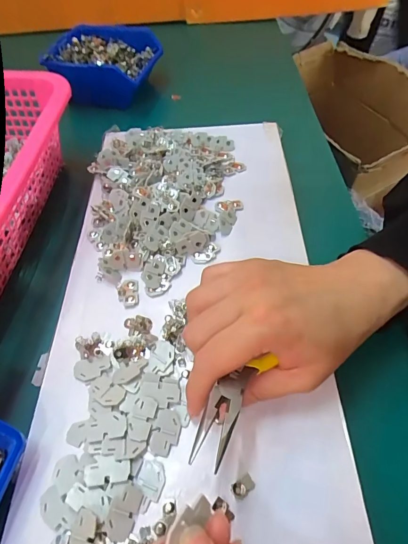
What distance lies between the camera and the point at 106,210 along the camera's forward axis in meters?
0.35

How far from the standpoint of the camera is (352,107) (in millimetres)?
982

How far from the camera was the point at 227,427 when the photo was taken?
187 mm

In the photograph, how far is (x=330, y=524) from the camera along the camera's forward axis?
0.642ft

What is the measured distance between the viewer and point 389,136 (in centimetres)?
98.4

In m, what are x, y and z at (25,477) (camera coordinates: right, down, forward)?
(-0.109, 0.125, 0.219)

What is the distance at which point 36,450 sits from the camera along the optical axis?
0.23 meters

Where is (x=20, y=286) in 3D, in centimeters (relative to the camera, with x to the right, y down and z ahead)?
(-17.2, 1.4, 33.7)

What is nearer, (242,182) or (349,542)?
(349,542)

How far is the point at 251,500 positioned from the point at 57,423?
133mm

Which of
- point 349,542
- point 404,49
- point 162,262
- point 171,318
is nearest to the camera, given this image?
point 349,542

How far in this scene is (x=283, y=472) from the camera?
0.21m

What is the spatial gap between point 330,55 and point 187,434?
40.02 inches

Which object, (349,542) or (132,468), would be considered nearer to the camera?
(349,542)

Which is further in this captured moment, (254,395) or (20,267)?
(20,267)

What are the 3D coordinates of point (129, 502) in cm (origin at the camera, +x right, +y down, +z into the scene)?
(-4.3, 13.2, 20.5)

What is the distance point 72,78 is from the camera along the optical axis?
0.47 m

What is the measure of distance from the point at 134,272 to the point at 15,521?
0.597ft

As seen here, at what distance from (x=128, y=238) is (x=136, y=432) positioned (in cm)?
16.3

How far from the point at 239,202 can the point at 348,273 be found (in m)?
0.14

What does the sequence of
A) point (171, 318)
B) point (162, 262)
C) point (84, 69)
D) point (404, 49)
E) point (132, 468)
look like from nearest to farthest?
point (132, 468), point (171, 318), point (162, 262), point (84, 69), point (404, 49)

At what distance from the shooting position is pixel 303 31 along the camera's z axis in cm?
120.1

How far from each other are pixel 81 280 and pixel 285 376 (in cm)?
19.0
